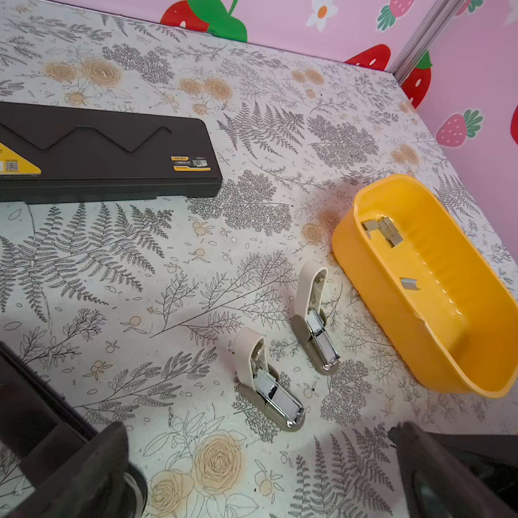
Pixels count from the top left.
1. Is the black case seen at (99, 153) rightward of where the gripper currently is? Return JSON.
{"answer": false}
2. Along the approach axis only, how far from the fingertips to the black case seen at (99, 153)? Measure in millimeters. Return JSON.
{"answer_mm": 231}
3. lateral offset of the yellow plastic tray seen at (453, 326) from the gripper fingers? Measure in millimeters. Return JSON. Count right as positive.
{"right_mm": 260}
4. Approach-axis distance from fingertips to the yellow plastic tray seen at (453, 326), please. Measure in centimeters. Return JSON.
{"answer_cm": 25.5}
